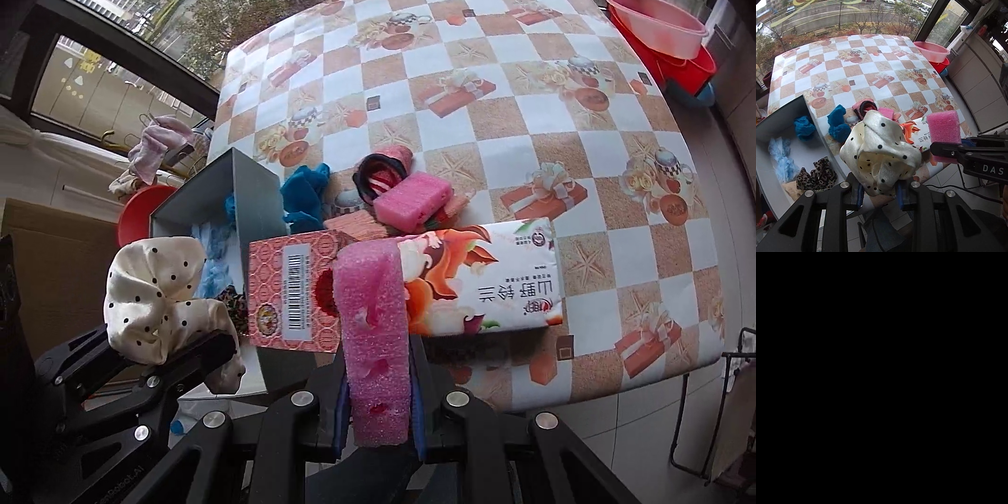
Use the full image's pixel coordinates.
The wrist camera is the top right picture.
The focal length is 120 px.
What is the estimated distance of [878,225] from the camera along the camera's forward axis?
0.348 meters

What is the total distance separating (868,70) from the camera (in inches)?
16.91

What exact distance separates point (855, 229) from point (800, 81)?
98.1 centimetres

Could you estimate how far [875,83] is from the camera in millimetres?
415

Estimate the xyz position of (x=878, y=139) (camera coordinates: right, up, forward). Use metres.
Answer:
(-0.002, -0.008, 0.069)

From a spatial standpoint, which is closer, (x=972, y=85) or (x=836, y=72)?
(x=836, y=72)

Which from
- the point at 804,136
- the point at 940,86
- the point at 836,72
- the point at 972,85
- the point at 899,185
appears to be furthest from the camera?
the point at 972,85

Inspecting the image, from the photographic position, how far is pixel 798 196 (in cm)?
18.9

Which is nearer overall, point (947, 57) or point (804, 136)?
point (804, 136)

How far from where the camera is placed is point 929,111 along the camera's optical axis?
430 millimetres

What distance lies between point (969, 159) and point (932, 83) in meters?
0.500

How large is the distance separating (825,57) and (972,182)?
1744 mm

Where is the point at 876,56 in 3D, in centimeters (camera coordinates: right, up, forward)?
(-2.1, 31.7, 47.4)

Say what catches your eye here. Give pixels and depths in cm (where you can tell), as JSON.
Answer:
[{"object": "cream polka-dot scrunchie", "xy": [882, 153], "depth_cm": 6.9}, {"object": "checkered table", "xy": [863, 68], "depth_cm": 42.8}, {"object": "open grey box", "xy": [762, 170]}, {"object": "pink sponge", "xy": [943, 126], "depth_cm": 13.9}, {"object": "leopard-print scrunchie", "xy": [816, 177], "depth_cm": 22.5}, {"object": "blue cloth", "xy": [804, 128], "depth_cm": 23.6}]

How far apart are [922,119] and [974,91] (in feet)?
4.598

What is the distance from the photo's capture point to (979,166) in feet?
0.231

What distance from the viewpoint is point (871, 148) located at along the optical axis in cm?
6.8

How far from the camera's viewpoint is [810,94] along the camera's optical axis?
0.340 metres
